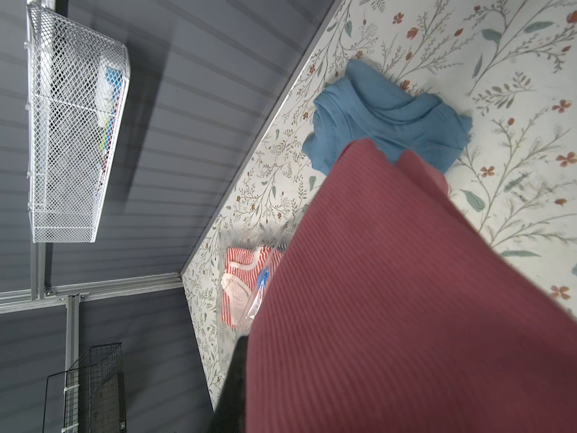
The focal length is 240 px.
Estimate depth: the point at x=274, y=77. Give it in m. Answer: About 0.568 meters
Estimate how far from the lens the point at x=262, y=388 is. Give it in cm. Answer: About 6.8 centimeters
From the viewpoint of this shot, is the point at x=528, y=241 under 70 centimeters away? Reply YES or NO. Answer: YES
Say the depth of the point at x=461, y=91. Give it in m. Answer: About 0.361 meters
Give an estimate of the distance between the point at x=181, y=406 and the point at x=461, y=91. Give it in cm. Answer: About 103.7 centimeters
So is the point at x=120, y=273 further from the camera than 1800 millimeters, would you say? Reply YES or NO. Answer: NO
